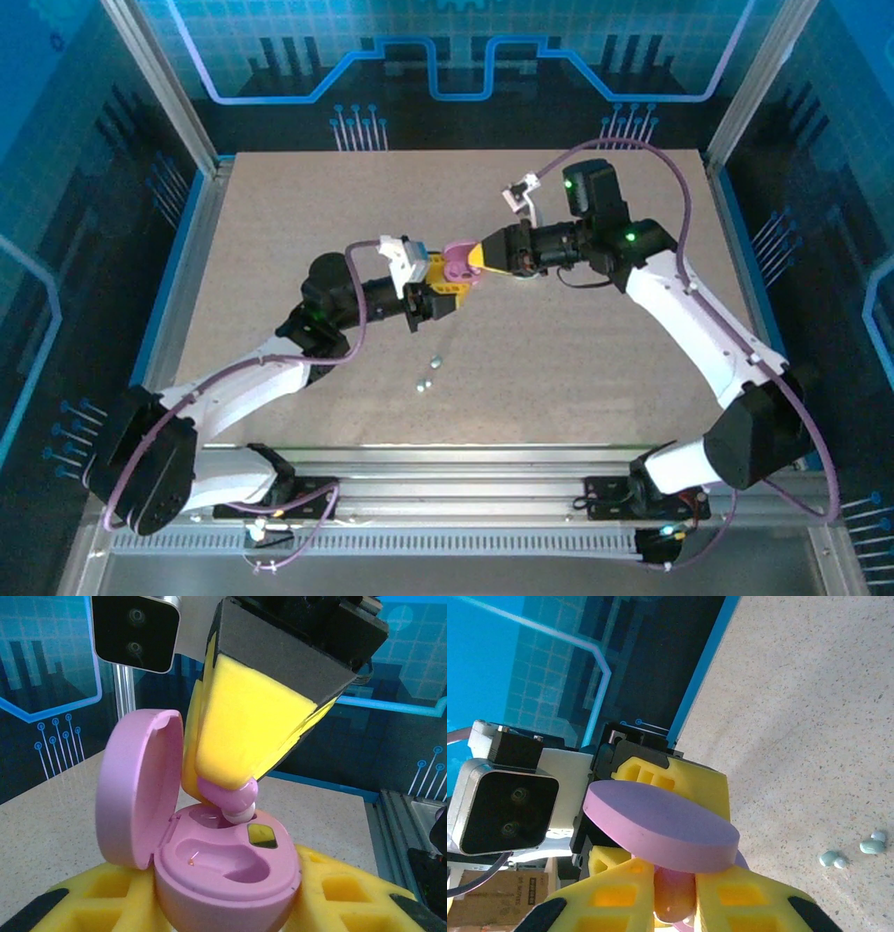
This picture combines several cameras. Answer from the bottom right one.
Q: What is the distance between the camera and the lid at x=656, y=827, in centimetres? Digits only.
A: 7.6
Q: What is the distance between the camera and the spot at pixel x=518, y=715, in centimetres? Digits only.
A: 64.7
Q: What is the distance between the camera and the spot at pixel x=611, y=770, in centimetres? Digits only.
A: 15.1
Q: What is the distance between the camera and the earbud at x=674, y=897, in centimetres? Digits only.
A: 8.2
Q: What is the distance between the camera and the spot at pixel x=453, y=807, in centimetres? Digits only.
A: 12.6
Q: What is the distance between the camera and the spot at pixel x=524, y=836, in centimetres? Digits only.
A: 14.1
